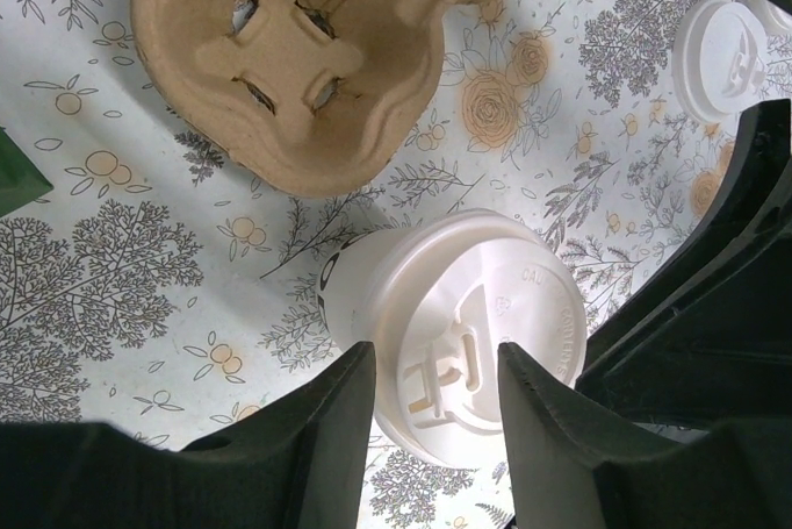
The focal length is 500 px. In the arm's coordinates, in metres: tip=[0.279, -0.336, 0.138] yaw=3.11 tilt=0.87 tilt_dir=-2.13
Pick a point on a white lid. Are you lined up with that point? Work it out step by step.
White lid: pixel (720, 38)
Going straight down, the gripper lands at: (436, 344)
Error right in the picture ≈ 0.297 m
Error up in the picture ≈ 0.162 m
Picture right, in the arm's axes = (cos(yaw), sin(yaw)) = (cos(3.11), sin(3.11)) = (-1.000, 0.032)
Picture up, in the arm's axes = (-sin(yaw), cos(yaw)) = (-0.032, -1.000)
Move = error right × picture right + error up × picture up = 0.297 × (-1.000, 0.032) + 0.162 × (-0.032, -1.000) = (-0.302, -0.152) m
New position = tip + move = (0.279, -0.336) + (-0.302, -0.152) = (-0.023, -0.488) m
Distance to move = √((-0.302)² + (-0.152)²) = 0.338 m
Lined up (within 0.02 m)? 0.338 ≥ 0.02, so no
